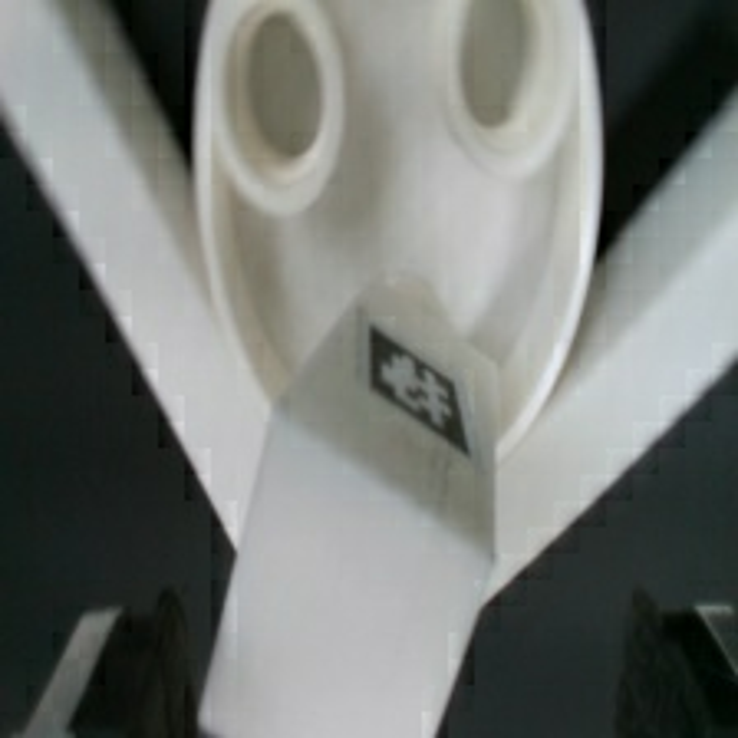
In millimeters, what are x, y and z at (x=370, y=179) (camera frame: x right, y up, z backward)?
(-1, 30, -150)

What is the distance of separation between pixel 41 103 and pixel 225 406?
61 mm

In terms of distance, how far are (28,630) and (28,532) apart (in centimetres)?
2.3

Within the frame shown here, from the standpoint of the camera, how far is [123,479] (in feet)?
0.57

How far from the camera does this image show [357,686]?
84mm

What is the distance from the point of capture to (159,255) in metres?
0.14

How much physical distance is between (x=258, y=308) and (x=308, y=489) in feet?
0.27

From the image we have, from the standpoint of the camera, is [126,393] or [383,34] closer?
[383,34]

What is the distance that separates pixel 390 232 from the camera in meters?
0.15

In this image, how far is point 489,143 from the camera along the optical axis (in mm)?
135

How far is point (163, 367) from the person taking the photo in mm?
140

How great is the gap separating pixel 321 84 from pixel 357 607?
8.9 centimetres

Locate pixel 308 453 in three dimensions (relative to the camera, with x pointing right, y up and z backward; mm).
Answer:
(-10, -8, -77)

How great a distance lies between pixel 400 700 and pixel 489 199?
3.58 inches

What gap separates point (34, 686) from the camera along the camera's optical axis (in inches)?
7.37

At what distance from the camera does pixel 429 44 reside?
0.14 metres

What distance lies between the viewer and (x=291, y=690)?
85 millimetres

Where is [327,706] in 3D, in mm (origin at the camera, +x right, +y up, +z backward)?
(-8, -32, -85)

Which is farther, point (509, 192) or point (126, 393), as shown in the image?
point (126, 393)

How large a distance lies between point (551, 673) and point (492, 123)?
119mm
